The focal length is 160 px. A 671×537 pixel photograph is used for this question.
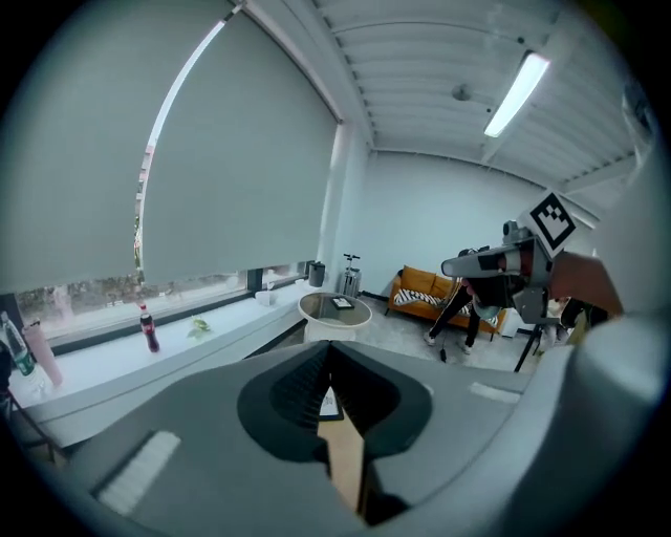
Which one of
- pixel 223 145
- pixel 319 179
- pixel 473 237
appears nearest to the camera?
pixel 223 145

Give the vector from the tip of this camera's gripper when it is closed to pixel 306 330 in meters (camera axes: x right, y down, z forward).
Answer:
(-0.219, 0.493, 1.170)

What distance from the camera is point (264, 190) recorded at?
3.502 ft

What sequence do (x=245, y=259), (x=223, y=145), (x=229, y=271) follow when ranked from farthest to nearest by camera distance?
(x=245, y=259)
(x=229, y=271)
(x=223, y=145)

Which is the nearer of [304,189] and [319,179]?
[304,189]

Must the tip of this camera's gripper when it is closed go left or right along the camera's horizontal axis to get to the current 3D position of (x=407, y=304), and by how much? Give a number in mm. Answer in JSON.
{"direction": "right", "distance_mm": 1041}

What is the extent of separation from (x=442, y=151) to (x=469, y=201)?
94.6 centimetres

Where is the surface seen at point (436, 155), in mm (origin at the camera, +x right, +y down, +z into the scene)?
(1821, -1926, 2105)

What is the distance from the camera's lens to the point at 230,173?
30.98 inches

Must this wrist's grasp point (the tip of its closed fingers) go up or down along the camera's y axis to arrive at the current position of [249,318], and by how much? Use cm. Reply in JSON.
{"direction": "down", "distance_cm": 30.2}

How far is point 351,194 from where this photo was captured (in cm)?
211.5

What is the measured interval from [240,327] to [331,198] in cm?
169.8

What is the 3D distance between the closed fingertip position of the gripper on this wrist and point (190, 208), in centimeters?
99.1

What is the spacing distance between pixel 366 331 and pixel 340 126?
267.7cm

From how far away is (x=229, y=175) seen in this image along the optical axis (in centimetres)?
78.4

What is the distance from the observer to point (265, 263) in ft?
4.141

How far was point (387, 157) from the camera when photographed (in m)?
2.446

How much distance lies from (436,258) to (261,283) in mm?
2611

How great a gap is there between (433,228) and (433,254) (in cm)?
43.9

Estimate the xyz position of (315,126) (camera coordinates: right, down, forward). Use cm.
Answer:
(-17.0, -146.2, 132.0)

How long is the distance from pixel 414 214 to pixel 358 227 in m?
1.001

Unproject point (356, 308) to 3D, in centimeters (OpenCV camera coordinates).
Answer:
(21.5, 35.7, 129.9)

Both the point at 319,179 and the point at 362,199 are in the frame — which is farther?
the point at 362,199

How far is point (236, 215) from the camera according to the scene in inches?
36.14

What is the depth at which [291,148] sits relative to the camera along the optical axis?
3.823ft

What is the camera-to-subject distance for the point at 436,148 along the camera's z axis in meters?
1.980

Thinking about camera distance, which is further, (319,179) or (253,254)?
(319,179)
